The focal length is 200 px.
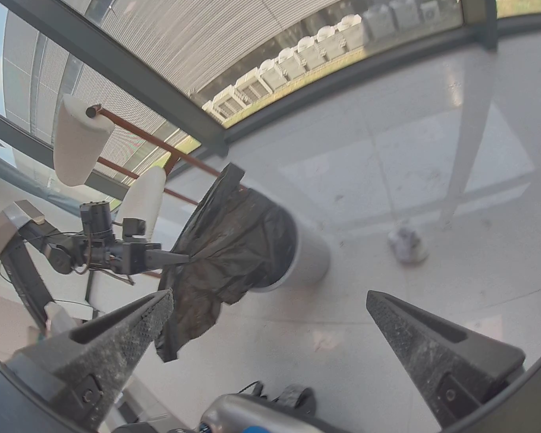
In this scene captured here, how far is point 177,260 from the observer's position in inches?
12.89

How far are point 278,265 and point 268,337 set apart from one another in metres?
0.373

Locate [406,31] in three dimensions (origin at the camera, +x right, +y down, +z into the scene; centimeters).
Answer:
(58.0, -76.6, 54.9)

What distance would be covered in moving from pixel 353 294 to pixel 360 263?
91 mm

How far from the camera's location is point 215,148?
1092 mm

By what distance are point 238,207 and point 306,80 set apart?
81.5 cm

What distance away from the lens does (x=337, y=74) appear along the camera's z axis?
748mm

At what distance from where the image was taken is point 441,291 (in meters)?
0.405

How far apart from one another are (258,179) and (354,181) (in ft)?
1.412

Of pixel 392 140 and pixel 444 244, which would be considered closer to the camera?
pixel 444 244

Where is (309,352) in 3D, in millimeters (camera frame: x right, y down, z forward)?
(115, 414, 557)

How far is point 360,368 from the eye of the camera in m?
0.461

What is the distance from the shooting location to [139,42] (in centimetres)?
66.5

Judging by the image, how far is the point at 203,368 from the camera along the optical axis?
76.2 centimetres

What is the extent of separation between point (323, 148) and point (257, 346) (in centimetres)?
76.6

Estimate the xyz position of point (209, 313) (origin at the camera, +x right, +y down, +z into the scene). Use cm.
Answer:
(-12.5, 20.2, 39.8)

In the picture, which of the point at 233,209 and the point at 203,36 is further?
the point at 203,36

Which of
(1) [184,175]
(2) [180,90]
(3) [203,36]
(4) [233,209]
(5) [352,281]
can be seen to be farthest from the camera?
(1) [184,175]

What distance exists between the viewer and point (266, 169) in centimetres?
89.8

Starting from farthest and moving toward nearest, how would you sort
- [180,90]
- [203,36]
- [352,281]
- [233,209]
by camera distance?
1. [180,90]
2. [203,36]
3. [352,281]
4. [233,209]

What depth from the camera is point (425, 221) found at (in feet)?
1.562

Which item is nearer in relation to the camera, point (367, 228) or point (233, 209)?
point (233, 209)

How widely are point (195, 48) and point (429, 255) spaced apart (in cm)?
120.5
